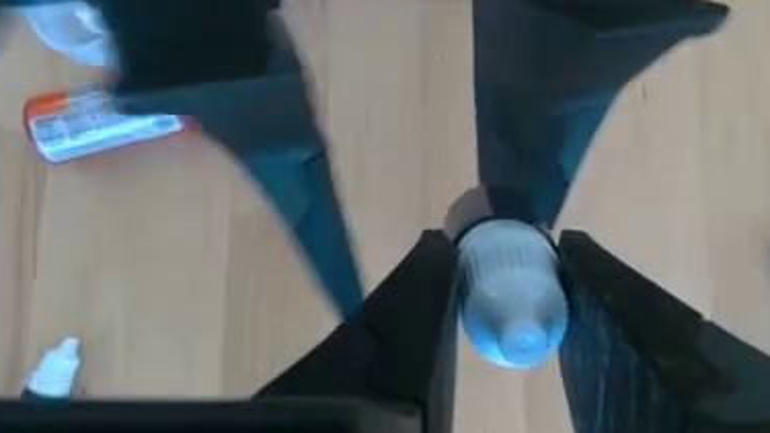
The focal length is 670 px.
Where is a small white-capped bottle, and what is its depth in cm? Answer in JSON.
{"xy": [516, 302], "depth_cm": 9.6}
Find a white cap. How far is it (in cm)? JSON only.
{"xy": [50, 382], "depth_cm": 29.8}
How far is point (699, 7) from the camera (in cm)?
12.3
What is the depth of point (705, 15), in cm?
12.2
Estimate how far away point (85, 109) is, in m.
0.305
